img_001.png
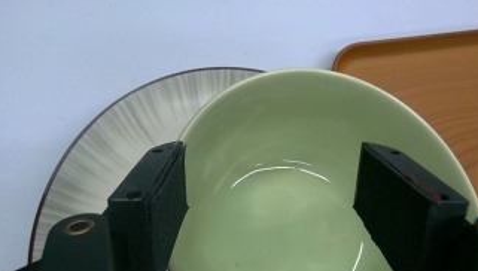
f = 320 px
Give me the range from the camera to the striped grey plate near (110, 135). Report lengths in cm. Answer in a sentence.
The striped grey plate near (110, 135) appears at a camera distance of 16.3 centimetres.
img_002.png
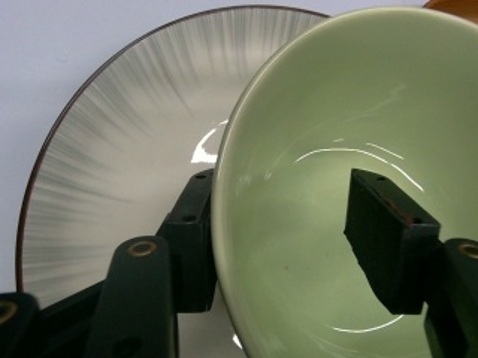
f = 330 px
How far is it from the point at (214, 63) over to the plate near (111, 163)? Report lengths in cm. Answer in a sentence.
distance from the point at (214, 63) to the plate near (111, 163) is roughly 5.9 centimetres
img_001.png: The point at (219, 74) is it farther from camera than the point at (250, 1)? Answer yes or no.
No
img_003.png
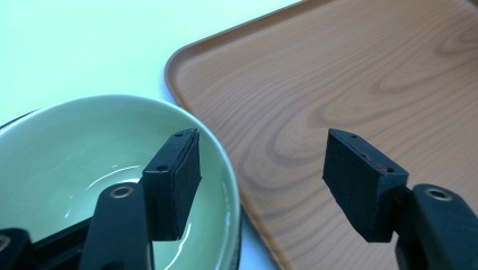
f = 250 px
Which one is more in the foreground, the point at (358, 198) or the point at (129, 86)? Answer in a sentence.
Out of the point at (358, 198) and the point at (129, 86), closest to the camera is the point at (358, 198).
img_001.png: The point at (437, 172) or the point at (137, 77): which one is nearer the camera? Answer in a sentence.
For the point at (437, 172) versus the point at (137, 77), closer to the camera is the point at (437, 172).
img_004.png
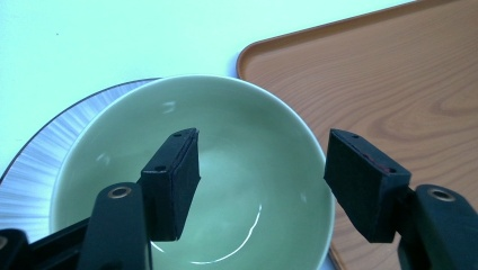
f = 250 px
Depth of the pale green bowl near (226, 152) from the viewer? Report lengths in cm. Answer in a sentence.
Seen from the camera, the pale green bowl near (226, 152) lies at a depth of 16.7 centimetres.
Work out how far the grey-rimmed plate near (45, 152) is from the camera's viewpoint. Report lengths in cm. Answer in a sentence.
The camera is separated from the grey-rimmed plate near (45, 152) by 15.2 centimetres.
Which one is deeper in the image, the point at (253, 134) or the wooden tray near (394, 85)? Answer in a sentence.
Between the wooden tray near (394, 85) and the point at (253, 134), the more distant from the lens is the wooden tray near (394, 85).
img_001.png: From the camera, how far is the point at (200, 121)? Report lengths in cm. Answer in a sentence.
The point at (200, 121) has a depth from the camera of 11.1 centimetres.
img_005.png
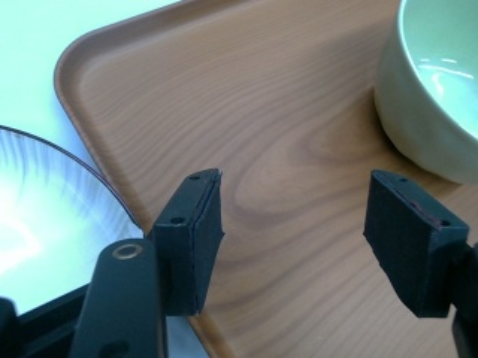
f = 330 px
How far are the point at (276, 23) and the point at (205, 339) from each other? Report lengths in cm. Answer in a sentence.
As the crow flies, the point at (276, 23) to the point at (205, 339) is 19.5 centimetres.
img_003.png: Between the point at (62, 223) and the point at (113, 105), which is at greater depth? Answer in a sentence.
From the camera's viewpoint, the farther of the point at (62, 223) and the point at (113, 105) is the point at (62, 223).
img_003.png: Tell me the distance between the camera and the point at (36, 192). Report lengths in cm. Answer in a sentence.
The distance between the camera and the point at (36, 192) comes out to 13.3 centimetres.
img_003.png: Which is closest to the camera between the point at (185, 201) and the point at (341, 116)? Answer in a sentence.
Comparing how far the point at (185, 201) and the point at (341, 116) are from the camera, the nearer is the point at (185, 201).
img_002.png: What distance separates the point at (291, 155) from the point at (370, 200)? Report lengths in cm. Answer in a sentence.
From the point at (291, 155) to the point at (370, 200) it is 5.2 centimetres.
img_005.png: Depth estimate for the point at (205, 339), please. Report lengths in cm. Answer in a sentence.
The point at (205, 339) sits 14.1 centimetres from the camera.
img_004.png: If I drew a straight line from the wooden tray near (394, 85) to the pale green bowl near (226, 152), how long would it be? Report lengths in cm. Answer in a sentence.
The 3D distance between the wooden tray near (394, 85) and the pale green bowl near (226, 152) comes to 18.9 centimetres.
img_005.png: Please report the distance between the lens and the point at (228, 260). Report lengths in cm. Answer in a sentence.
The distance between the camera and the point at (228, 260) comes out to 15.9 centimetres.
